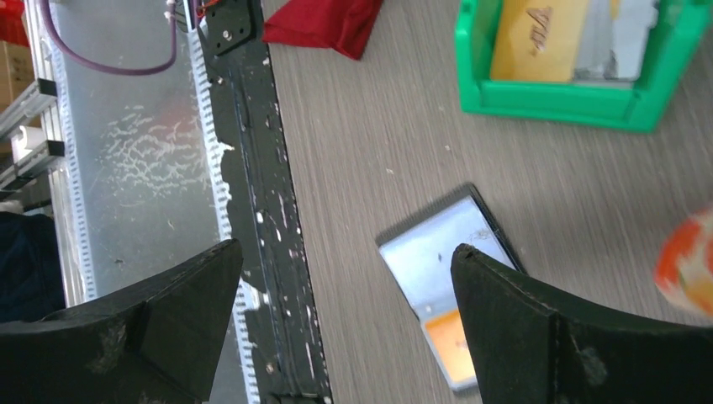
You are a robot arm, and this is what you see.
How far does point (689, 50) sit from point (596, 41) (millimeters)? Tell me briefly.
It's about 63 mm.
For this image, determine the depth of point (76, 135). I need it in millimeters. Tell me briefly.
Somewhere near 638 mm.
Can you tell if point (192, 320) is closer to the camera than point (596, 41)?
Yes.
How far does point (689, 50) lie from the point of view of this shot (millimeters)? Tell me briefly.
Close to 179 mm.
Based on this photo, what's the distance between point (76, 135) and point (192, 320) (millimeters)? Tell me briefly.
About 710 mm.
